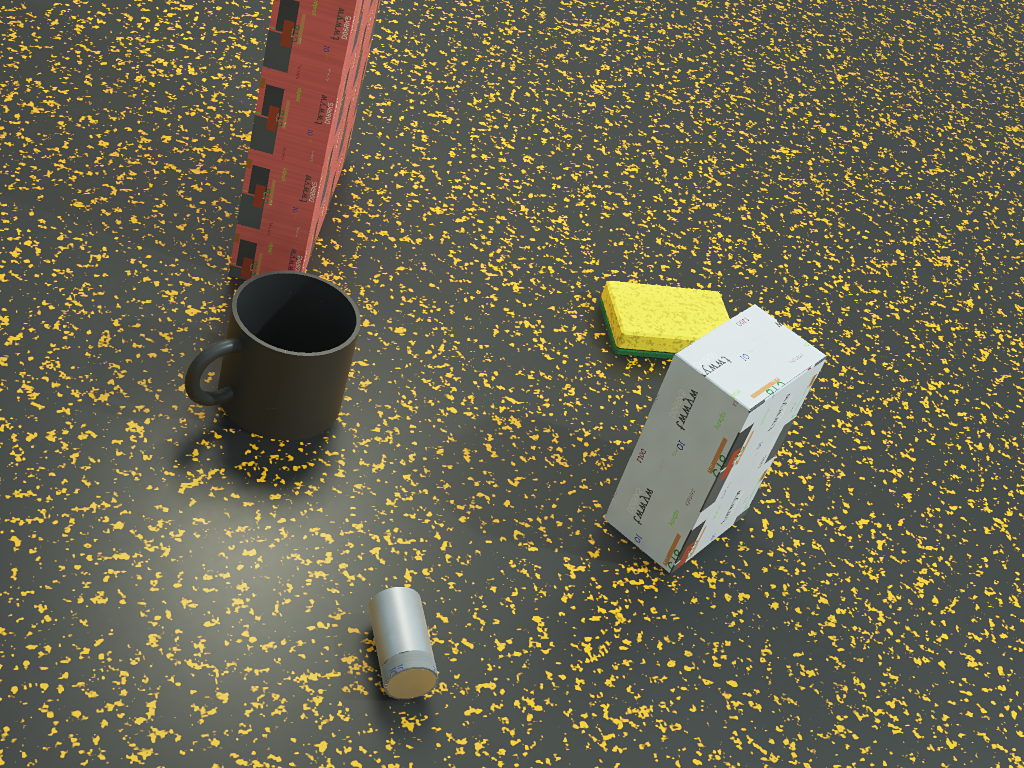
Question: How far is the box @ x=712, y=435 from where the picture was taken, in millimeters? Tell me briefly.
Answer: About 977 mm from the camera.

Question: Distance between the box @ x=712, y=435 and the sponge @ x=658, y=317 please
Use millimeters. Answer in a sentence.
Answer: I'd say 261 mm.

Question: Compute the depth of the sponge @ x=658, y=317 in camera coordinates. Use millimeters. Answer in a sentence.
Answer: The camera is 1224 mm from the sponge @ x=658, y=317.

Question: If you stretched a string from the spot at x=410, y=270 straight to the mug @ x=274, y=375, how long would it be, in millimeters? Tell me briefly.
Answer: Best guess: 243 mm.

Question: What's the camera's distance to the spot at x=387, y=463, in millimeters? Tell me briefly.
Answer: Roughly 1062 mm.

